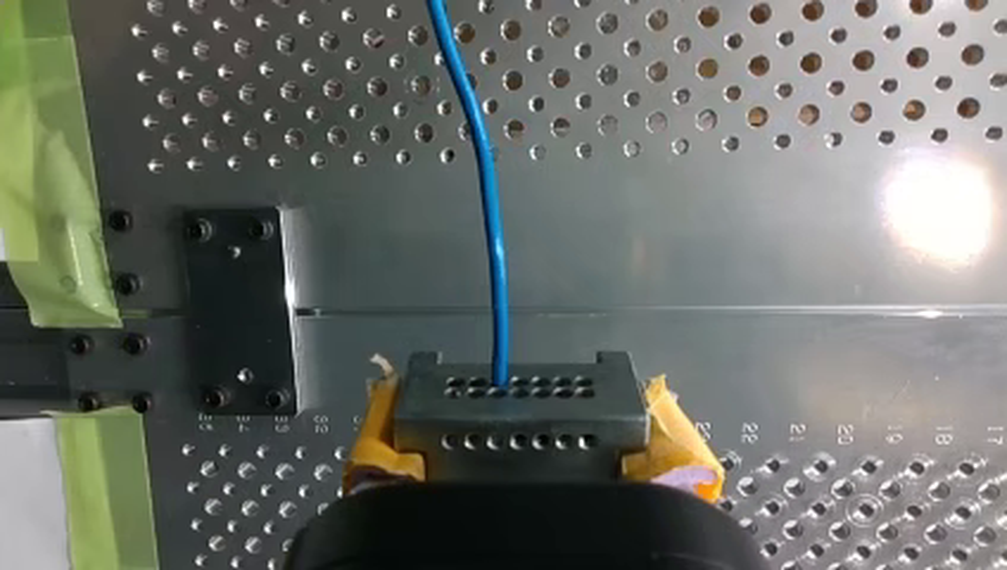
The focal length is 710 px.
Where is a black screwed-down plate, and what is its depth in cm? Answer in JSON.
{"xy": [236, 309], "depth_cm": 34.0}
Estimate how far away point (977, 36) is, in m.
0.276
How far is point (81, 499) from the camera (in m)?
0.375
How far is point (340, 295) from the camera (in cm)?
33.4
